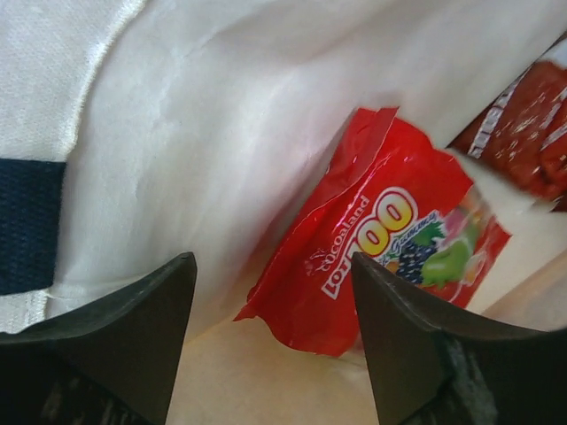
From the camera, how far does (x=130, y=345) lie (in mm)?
87

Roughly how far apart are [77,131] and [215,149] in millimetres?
51

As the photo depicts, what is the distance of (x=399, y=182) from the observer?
0.18m

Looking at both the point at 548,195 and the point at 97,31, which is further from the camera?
the point at 548,195

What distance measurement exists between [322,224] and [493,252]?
130 millimetres

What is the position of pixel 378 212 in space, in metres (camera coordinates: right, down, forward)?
(0.048, -0.001, 0.179)

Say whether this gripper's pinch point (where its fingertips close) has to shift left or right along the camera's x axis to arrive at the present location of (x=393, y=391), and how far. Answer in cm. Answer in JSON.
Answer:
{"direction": "right", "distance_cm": 3.5}

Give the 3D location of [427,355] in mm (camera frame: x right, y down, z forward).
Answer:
(29, 28, 70)

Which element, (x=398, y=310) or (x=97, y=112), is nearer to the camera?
(x=398, y=310)

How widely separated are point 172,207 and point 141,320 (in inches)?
2.21

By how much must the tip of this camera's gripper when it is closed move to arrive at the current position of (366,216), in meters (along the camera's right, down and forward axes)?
(0.047, -0.019, 0.028)

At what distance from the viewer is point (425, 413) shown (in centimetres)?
7.4

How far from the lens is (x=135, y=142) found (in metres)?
0.12

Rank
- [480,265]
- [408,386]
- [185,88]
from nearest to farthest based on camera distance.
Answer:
[408,386]
[185,88]
[480,265]

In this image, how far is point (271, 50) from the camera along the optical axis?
13.5cm

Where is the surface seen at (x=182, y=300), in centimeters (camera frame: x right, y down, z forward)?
(-3.9, 3.3, 13.1)

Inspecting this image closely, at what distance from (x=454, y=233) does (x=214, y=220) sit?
140 mm

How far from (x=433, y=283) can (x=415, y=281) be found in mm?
15

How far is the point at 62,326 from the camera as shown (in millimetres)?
75

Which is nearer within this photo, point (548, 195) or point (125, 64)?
point (125, 64)

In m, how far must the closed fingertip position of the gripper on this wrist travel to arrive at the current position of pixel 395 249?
0.08

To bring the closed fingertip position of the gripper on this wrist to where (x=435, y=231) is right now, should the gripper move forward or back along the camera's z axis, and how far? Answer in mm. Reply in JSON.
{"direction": "forward", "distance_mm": 50}

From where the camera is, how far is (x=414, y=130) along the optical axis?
0.574 ft

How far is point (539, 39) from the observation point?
212 mm

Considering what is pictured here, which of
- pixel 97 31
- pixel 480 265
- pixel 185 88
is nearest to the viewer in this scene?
pixel 97 31

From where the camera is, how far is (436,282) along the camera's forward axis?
0.691ft

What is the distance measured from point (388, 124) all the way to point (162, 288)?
12.6cm
